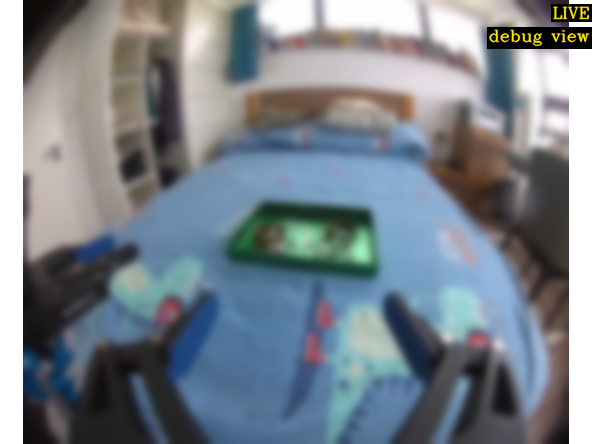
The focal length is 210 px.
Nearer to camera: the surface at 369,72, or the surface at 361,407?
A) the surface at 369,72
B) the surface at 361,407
B)
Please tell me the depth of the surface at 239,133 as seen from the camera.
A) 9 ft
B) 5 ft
B)
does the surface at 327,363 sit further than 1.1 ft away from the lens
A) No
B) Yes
A)
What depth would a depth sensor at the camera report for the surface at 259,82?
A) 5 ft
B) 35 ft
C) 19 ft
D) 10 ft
A)
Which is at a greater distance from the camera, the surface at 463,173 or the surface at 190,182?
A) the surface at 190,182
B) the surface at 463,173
B)
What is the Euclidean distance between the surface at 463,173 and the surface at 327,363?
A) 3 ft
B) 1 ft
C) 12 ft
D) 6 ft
D)
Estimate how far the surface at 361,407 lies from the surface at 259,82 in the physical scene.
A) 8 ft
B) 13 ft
A)
